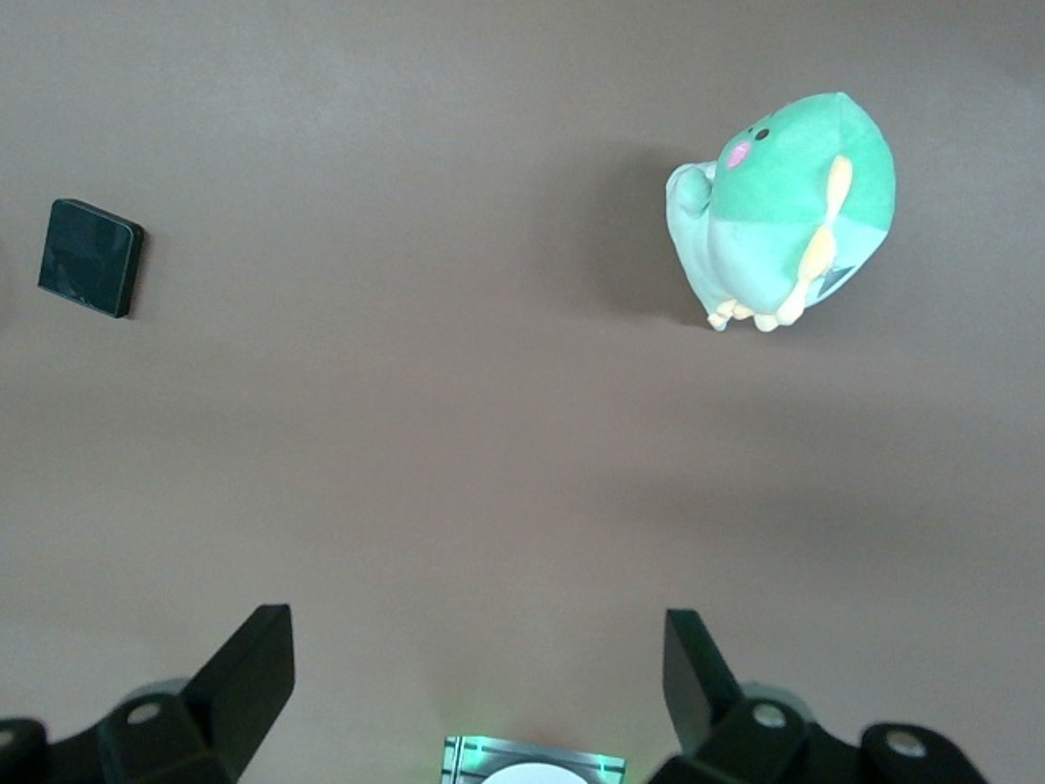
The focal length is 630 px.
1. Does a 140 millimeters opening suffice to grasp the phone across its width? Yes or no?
yes
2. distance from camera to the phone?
It's 540 millimeters away.
